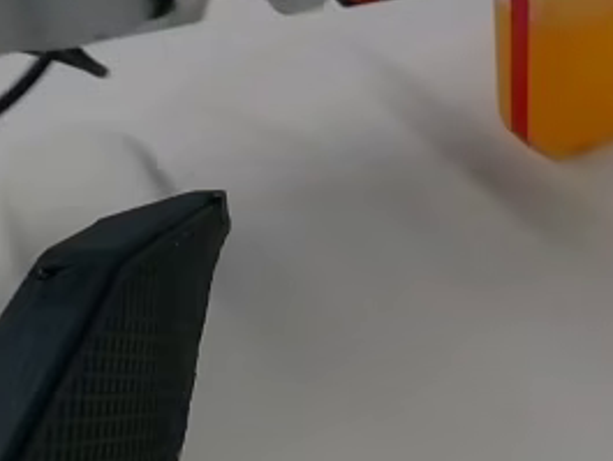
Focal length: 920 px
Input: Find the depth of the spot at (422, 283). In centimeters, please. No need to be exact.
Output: 30 cm
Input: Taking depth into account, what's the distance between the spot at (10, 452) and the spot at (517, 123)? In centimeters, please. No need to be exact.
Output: 31 cm
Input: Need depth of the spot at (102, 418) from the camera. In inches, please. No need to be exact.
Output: 3 in
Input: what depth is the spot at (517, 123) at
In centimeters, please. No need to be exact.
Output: 35 cm
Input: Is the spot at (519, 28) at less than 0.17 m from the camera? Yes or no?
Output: no
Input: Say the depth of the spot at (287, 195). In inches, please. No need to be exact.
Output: 14 in
